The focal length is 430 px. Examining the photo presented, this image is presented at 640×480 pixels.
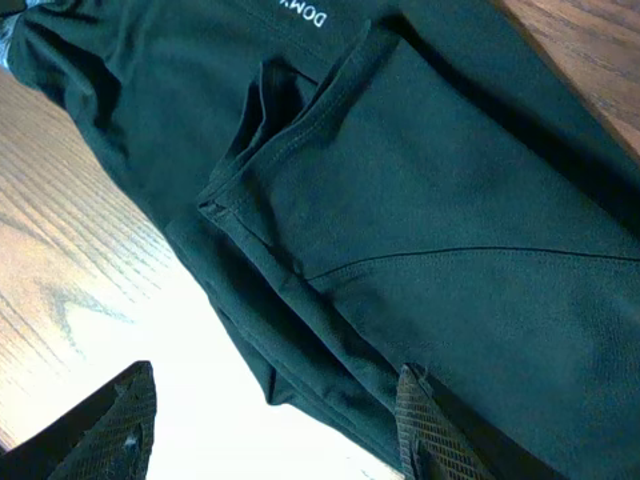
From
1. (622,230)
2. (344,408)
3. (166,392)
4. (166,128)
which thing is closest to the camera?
(622,230)

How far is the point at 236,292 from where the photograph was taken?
0.24m

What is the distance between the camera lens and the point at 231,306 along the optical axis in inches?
9.49

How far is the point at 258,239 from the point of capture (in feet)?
0.77

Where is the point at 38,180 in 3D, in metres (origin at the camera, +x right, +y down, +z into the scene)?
(-0.202, -0.043, 0.290)

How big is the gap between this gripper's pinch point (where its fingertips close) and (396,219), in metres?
0.14

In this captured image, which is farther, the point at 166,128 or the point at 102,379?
the point at 102,379

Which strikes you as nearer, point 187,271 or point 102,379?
point 187,271

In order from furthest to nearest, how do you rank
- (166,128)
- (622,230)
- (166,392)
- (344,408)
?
(166,392)
(166,128)
(344,408)
(622,230)

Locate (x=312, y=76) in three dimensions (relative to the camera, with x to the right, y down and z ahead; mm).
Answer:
(-4, -85, 224)

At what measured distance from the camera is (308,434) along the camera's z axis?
0.869 feet

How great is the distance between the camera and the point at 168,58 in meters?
0.24

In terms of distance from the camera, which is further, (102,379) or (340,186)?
(102,379)

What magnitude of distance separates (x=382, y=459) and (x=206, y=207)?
0.17m

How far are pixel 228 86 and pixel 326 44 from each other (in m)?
0.06

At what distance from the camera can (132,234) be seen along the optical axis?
0.28 m

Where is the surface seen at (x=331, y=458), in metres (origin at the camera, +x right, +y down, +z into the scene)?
(0.006, 0.132, 0.263)

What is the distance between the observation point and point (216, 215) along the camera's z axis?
23.6 centimetres

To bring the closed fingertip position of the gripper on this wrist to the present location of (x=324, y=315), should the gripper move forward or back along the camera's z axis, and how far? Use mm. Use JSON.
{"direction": "forward", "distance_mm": 136}

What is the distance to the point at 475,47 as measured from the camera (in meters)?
0.20

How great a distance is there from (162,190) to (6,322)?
192 mm

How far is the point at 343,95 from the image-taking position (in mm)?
216

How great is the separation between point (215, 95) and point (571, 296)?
203mm

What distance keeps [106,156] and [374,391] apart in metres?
0.21

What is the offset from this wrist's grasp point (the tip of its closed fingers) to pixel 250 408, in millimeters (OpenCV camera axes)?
(-35, 73, 179)

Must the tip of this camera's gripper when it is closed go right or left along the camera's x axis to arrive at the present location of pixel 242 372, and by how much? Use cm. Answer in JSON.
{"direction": "left", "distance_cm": 4.0}
